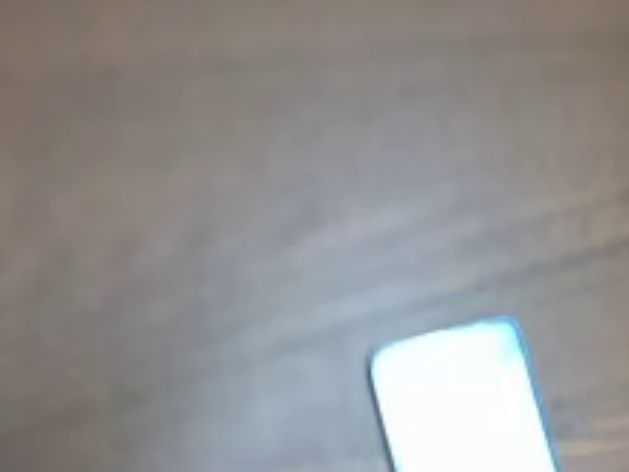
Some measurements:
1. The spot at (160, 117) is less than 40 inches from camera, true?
yes
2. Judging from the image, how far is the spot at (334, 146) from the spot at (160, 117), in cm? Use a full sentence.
The spot at (160, 117) lies at a distance from the spot at (334, 146) of about 8.4 centimetres.
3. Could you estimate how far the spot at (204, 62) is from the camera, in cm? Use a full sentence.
The spot at (204, 62) appears at a camera distance of 47.4 centimetres.
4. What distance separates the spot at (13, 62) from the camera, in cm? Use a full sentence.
The distance from the camera to the spot at (13, 62) is 46.3 centimetres.
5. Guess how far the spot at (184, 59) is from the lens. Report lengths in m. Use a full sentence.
In this image, the depth of the spot at (184, 59) is roughly 0.473 metres.
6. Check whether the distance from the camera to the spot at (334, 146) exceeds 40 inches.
no
